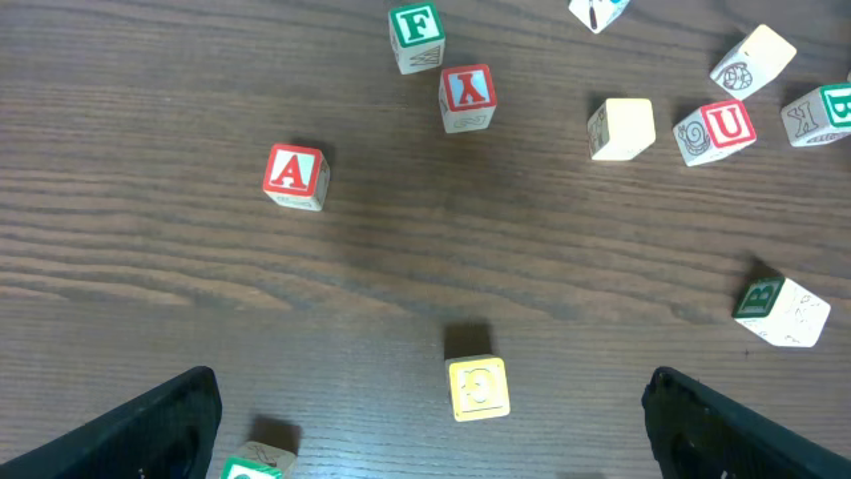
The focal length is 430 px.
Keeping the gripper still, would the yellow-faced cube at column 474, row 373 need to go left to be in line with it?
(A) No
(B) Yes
B

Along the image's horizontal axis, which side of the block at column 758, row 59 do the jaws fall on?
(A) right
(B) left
B

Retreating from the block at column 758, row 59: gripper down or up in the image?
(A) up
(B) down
B

